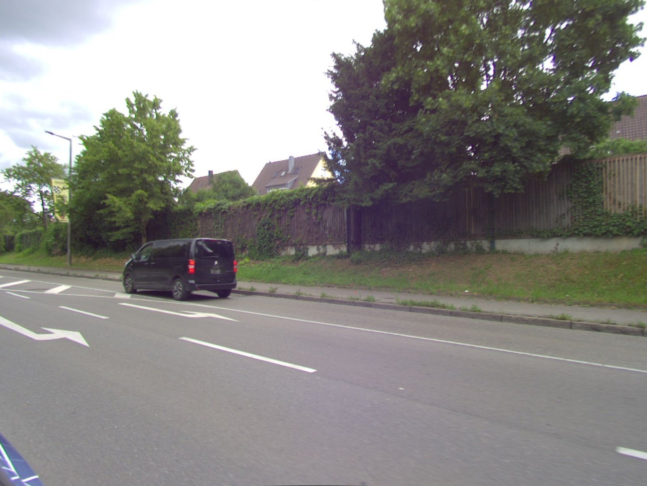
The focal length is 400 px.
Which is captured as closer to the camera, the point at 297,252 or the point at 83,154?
the point at 297,252

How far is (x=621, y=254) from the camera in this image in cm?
1230

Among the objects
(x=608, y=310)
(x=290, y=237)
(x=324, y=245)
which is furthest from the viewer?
(x=290, y=237)

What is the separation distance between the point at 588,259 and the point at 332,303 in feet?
25.9

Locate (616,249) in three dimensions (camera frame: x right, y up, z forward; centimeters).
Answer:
(919, -20, 1280)

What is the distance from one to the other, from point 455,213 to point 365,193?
363cm

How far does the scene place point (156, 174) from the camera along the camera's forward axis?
26722mm

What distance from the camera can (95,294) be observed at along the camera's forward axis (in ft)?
47.0

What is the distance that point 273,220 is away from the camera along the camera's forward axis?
843 inches

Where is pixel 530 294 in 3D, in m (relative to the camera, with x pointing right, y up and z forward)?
(5.76, -1.38, 11.31)

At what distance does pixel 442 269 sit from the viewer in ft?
47.9

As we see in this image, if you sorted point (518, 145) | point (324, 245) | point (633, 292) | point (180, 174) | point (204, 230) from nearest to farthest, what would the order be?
point (633, 292), point (518, 145), point (324, 245), point (204, 230), point (180, 174)

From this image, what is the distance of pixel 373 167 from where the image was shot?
14.5 meters

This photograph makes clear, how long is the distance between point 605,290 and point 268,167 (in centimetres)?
5171

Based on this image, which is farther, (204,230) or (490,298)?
(204,230)

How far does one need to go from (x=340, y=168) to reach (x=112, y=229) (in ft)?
76.0

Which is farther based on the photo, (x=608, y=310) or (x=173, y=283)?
(x=173, y=283)

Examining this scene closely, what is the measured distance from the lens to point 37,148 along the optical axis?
44.7 metres

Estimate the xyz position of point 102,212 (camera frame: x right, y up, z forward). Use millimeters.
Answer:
(-16361, 2167, 29608)

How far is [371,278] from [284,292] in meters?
3.46

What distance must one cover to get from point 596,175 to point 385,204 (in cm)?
781

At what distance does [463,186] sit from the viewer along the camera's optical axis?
12.9 meters

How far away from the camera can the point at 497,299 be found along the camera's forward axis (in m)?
11.4
